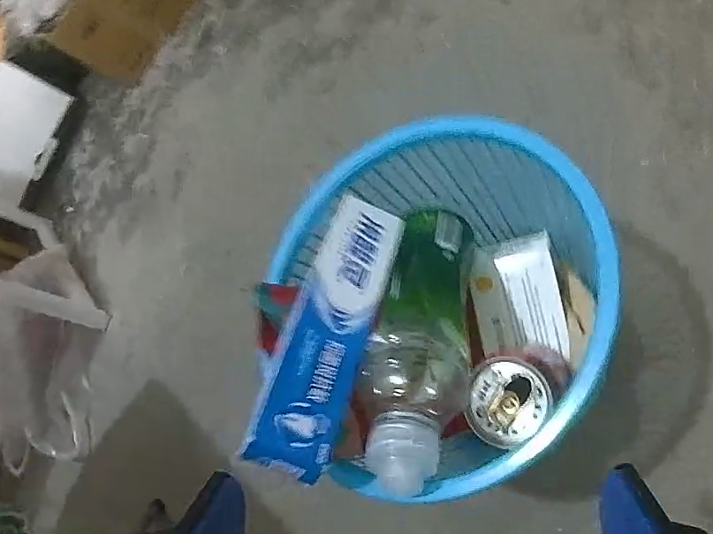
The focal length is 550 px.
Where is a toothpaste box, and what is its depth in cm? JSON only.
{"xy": [303, 402], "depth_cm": 28.1}
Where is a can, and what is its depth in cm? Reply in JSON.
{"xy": [510, 394], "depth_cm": 33.3}
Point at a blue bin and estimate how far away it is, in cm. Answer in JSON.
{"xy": [500, 176], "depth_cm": 37.2}
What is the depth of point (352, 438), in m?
0.320
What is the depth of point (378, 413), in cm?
29.7
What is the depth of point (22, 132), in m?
1.125
